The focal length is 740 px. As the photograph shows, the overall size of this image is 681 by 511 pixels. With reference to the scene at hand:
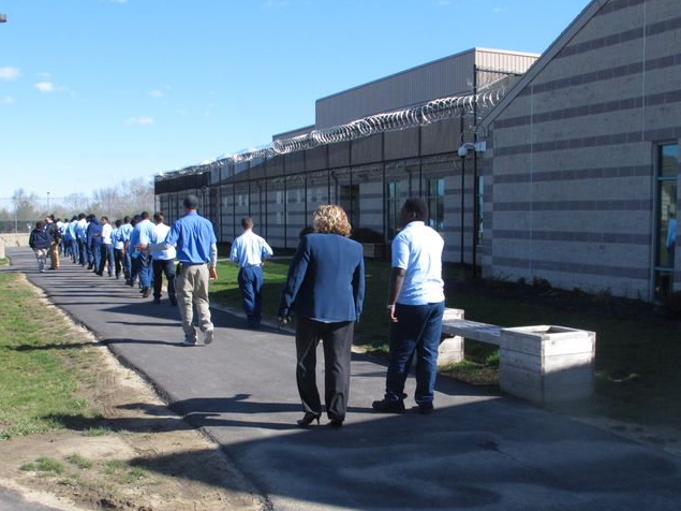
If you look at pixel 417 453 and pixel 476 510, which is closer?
pixel 476 510

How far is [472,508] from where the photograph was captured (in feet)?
14.3

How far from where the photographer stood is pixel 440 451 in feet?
17.5

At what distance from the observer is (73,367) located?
844 cm

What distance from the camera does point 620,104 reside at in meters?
12.7

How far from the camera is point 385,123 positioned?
22.9 meters

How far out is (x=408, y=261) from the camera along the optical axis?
6.28m

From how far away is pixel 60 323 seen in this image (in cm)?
1195

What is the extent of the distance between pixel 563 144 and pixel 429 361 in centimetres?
874

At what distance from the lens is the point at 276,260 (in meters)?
26.7

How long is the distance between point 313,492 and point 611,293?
9.63 metres

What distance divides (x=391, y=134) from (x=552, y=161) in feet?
33.7

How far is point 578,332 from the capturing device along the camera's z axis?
6931mm

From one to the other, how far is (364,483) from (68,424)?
2776 millimetres

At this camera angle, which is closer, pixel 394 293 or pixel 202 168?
pixel 394 293

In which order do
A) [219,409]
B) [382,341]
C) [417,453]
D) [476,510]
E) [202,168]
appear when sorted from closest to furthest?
[476,510] → [417,453] → [219,409] → [382,341] → [202,168]

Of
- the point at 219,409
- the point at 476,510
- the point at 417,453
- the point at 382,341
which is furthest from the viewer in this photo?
the point at 382,341

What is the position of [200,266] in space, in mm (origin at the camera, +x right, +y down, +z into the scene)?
(-1833, 147, 9670)

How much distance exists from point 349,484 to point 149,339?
6.07 meters

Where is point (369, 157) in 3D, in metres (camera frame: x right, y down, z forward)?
(0.98, -3.33, 25.31)

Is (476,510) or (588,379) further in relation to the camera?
(588,379)

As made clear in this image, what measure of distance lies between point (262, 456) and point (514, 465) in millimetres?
1736

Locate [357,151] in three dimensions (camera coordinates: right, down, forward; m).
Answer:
(0.60, -3.61, 25.99)
